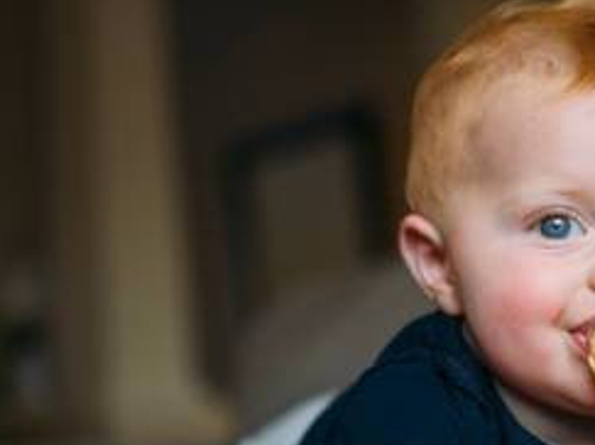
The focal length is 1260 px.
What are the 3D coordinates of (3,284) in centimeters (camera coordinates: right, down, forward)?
(-91, 20, 411)

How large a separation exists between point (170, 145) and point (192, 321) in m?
2.18

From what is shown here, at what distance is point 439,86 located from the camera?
0.75 meters

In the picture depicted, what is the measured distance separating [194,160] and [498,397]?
524 centimetres

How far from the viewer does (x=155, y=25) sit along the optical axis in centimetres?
353

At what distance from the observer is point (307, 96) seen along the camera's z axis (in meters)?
5.37

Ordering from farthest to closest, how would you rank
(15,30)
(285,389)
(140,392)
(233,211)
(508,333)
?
(233,211)
(15,30)
(140,392)
(285,389)
(508,333)

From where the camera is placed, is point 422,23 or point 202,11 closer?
point 422,23

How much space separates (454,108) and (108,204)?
8.83 feet

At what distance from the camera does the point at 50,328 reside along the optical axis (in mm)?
3671

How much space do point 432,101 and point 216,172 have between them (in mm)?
5127

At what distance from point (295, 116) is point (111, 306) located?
2.29 metres

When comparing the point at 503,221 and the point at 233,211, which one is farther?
the point at 233,211

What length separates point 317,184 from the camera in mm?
5321

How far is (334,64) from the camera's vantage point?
517 cm

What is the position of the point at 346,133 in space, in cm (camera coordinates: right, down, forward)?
(20, -35, 507)

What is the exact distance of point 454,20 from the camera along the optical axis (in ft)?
14.6

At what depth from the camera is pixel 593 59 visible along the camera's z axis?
680 millimetres

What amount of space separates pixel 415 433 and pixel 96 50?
282 cm

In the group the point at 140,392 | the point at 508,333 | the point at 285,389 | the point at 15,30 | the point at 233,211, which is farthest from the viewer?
the point at 233,211

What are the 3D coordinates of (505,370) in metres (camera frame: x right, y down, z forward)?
(0.12, 0.08, 0.69)

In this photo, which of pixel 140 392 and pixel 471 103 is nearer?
pixel 471 103

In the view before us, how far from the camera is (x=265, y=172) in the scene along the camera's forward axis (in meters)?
5.63
